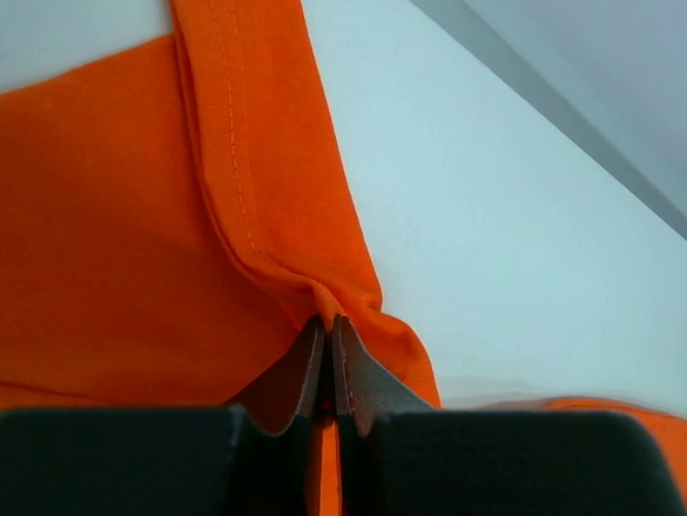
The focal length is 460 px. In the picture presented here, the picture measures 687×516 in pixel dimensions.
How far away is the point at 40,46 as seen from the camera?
124 mm

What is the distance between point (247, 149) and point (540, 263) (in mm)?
185

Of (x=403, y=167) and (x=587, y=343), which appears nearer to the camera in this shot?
(x=403, y=167)

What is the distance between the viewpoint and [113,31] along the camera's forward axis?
133 mm

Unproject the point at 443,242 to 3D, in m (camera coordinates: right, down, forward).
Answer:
(0.046, -0.007, 0.214)

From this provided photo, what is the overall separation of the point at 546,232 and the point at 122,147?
0.728 feet

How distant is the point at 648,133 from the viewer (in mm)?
290

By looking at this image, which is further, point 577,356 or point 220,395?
point 577,356

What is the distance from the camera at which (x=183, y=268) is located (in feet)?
0.453

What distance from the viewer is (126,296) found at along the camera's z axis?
13.0 cm

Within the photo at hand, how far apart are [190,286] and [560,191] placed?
0.220 meters

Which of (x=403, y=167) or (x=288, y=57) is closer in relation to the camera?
(x=288, y=57)

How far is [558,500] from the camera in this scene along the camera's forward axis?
3.0cm

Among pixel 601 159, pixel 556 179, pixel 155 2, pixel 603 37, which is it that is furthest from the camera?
pixel 601 159

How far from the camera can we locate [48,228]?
118mm

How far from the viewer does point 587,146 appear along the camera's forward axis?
0.299m

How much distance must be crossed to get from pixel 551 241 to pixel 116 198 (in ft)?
0.747

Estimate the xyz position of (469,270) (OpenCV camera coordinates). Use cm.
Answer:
(6.1, 0.6, 22.5)

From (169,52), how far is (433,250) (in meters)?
0.132

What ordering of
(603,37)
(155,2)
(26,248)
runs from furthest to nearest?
(603,37) > (155,2) > (26,248)

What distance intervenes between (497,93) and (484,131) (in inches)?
0.86

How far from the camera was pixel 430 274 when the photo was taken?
20.9 centimetres

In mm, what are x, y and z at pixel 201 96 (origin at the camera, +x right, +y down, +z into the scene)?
(-42, -47, 136)
